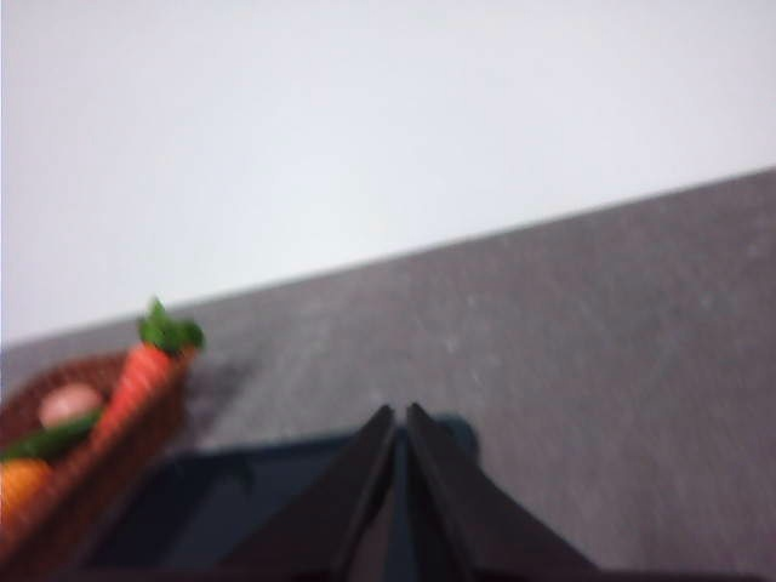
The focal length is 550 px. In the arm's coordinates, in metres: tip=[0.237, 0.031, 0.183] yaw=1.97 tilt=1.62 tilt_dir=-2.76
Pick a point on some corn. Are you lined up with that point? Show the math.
Corn: at (20, 479)
Where the gripper would land if lowered straight down: below the picture
Error right in the picture ~ -0.346 m
Error up in the picture ~ 0.250 m
Picture right, in the arm's axes = (cos(yaw), sin(yaw)) = (cos(1.97), sin(1.97)) = (-0.389, 0.921)
Picture up, in the arm's axes = (-sin(yaw), cos(yaw)) = (-0.921, -0.389)
Move = error right * picture right + error up * picture up = -0.346 * (-0.389, 0.921) + 0.250 * (-0.921, -0.389) = (-0.096, -0.416) m
Goal = tip + move = (0.237, 0.031) + (-0.096, -0.416) = (0.141, -0.385) m
Distance to move = sqrt((-0.096)**2 + (-0.416)**2) = 0.427 m
Lined up (within 0.02 m)? 0.427 >= 0.02, so no
